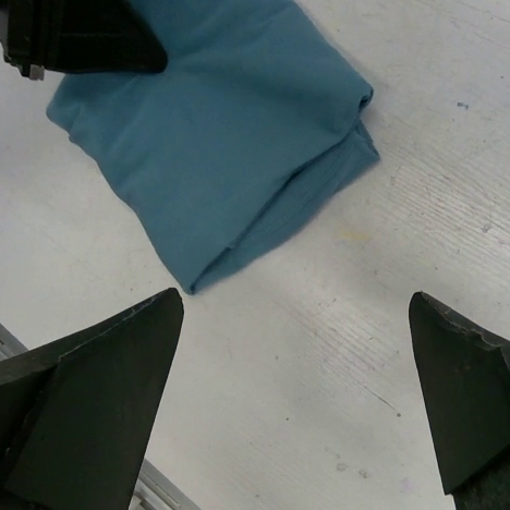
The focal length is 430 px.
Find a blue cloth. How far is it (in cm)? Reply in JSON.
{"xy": [226, 147], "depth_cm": 29.9}
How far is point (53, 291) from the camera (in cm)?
35.3
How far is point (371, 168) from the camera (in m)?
0.280
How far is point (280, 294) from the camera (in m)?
0.299
